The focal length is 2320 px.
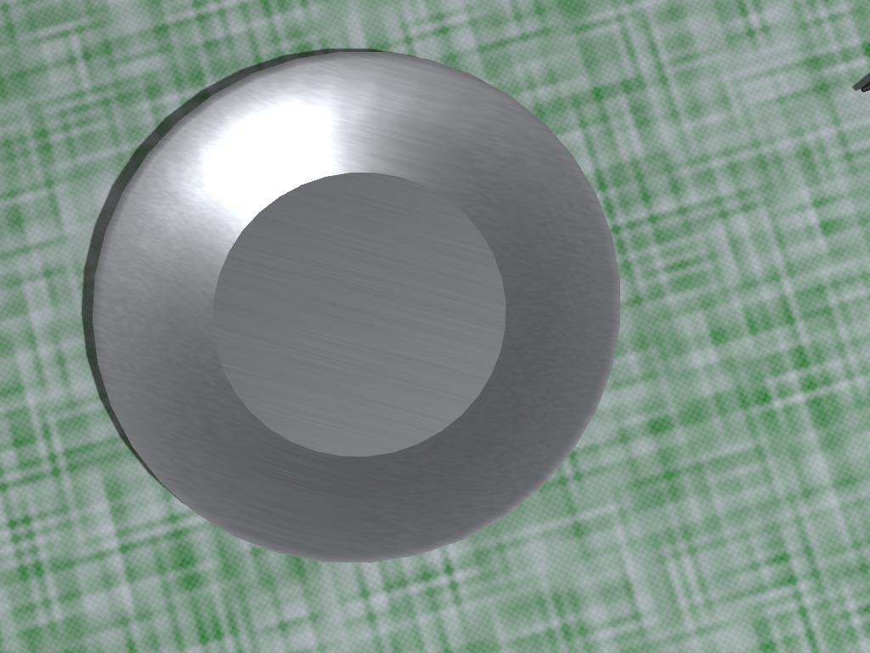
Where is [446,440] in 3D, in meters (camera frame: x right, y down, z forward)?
(0.004, 0.039, 0.787)

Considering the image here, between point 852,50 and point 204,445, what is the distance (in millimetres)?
267

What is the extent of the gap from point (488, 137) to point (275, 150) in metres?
0.074

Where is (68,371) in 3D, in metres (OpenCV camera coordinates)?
(-0.127, 0.016, 0.804)

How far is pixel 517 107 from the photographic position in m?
0.800

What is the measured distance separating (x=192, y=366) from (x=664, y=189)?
175 mm

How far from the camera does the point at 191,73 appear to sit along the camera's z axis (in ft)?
2.720

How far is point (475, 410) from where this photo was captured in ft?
2.590

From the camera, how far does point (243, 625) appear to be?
2.557ft

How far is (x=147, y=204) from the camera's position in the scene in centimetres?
79.9

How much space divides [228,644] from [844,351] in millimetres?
231

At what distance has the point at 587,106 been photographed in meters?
0.820

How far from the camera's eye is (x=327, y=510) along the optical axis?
30.49 inches

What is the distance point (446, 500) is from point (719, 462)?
0.094 metres

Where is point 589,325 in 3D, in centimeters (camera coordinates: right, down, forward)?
(5.2, 0.0, 78.3)

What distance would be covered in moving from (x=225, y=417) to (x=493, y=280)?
0.339 ft

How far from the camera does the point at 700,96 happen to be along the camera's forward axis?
2.690 ft

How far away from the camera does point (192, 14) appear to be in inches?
32.87
